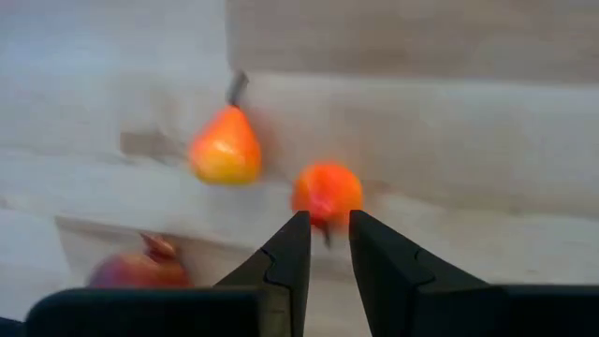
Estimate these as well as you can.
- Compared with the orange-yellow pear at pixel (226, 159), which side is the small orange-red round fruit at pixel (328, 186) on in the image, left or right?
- Right
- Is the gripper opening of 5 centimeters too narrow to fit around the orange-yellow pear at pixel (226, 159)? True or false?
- False
